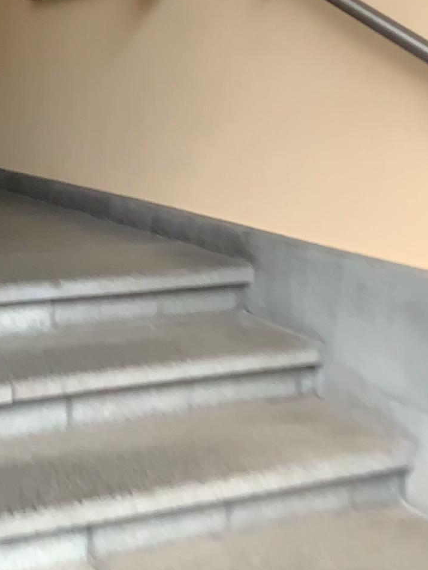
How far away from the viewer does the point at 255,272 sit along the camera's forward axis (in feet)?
8.66

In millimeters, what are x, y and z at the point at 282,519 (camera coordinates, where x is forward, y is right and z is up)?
(2067, 140, -483)

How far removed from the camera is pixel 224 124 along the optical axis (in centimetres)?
280

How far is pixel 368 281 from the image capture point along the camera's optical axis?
224 centimetres

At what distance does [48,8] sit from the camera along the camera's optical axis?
4000mm

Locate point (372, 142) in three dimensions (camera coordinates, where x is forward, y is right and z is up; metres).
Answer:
(2.24, 0.37, 0.34)

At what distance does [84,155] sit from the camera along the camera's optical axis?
3710 millimetres

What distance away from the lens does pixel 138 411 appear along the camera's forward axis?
2224mm

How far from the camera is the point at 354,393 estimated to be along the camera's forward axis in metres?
2.35

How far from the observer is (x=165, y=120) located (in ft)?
10.2

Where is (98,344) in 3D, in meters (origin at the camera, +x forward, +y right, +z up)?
(2.36, -0.28, -0.15)

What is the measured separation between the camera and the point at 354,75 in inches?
89.6
